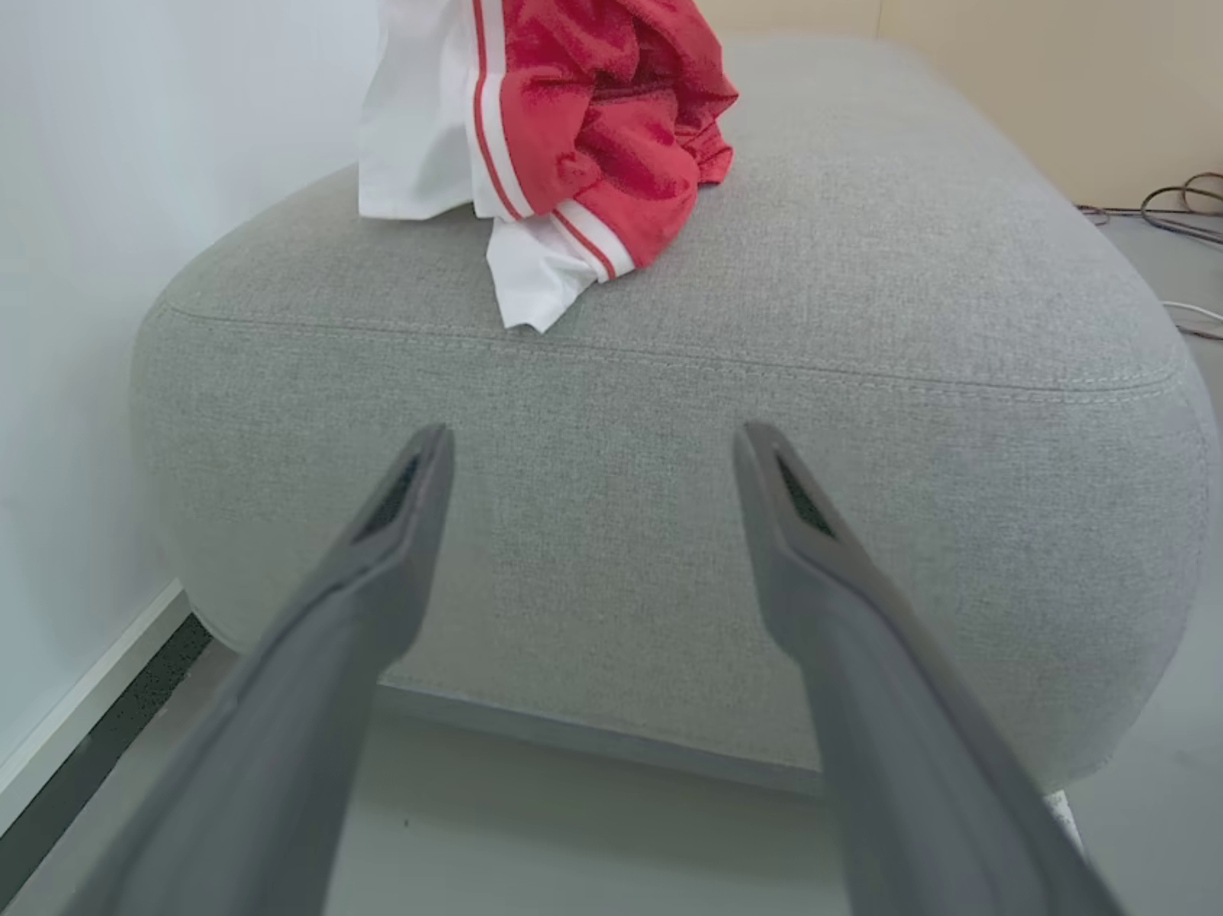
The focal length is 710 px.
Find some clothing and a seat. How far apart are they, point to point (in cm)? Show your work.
Clothing: at (585, 93), depth ~ 32.6 cm
Seat: at (815, 306), depth ~ 30.7 cm
Gap in the image plane ~ 14.1 cm
Depth gap = 32.6 - 30.7 = 1.9 cm
Straight-line distance = sqrt(gap in the image plane**2 + depth gap**2) = sqrt(14.1**2 + 1.9**2) = 14.2 cm
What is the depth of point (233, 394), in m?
0.35
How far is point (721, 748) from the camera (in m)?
0.35
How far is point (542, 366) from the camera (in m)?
0.31
